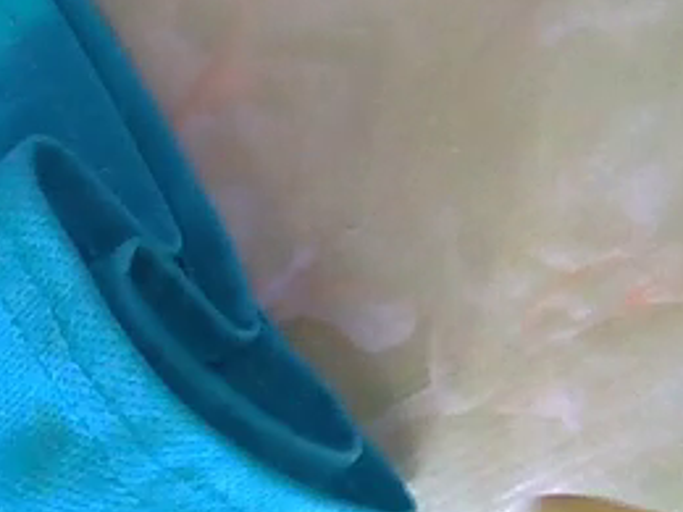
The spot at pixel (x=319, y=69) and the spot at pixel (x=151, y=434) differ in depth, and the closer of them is the spot at pixel (x=151, y=434).
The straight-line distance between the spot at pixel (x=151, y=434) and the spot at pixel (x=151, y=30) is 74 mm.
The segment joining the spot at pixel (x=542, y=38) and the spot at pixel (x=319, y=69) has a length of 37 mm.
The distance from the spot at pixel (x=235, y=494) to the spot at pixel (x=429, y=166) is 66 mm.
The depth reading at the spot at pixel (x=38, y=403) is 143 mm.
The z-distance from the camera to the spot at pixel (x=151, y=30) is 178 mm.
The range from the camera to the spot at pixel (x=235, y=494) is 149 mm.
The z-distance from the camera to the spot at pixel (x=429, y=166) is 180 mm.
